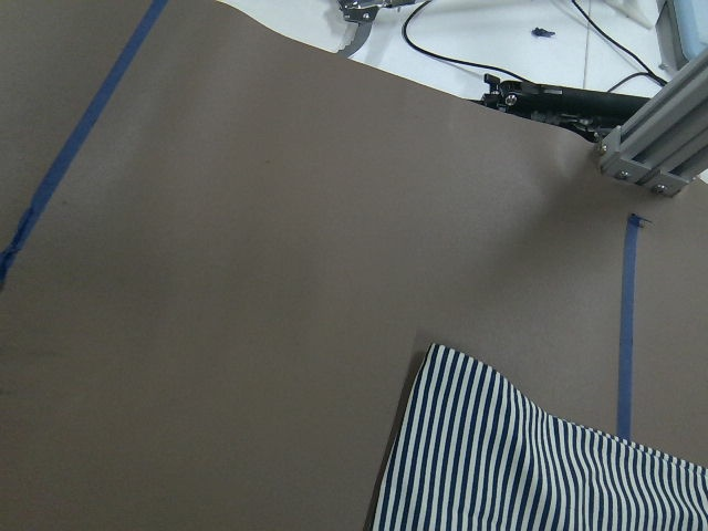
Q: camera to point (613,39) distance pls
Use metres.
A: ~0.663 metres.
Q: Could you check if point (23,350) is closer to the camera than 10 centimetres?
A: No.
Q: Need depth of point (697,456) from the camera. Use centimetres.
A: ~35.0 centimetres.
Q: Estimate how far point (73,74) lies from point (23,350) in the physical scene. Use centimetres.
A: ~20.1 centimetres.
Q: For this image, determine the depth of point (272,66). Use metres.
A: ~0.406 metres.
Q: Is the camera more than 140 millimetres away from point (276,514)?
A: Yes.
